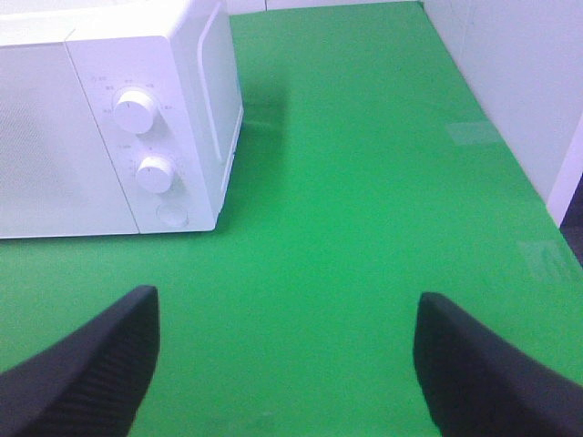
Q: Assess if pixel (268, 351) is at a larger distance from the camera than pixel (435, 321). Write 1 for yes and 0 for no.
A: 1
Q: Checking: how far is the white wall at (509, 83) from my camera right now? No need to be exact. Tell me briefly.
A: Roughly 25 inches from the viewpoint.
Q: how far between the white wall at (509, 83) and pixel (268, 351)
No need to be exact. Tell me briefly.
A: It's about 20 inches.
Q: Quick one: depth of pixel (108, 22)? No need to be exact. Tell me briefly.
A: That's 17 inches.
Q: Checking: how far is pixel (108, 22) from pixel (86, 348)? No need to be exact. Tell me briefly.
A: Looks like 16 inches.
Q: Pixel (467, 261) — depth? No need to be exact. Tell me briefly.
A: It's roughly 20 inches from the lens.
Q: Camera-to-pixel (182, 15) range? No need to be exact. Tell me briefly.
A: The depth is 17 inches.
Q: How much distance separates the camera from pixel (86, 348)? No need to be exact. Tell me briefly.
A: 3 inches, roughly.
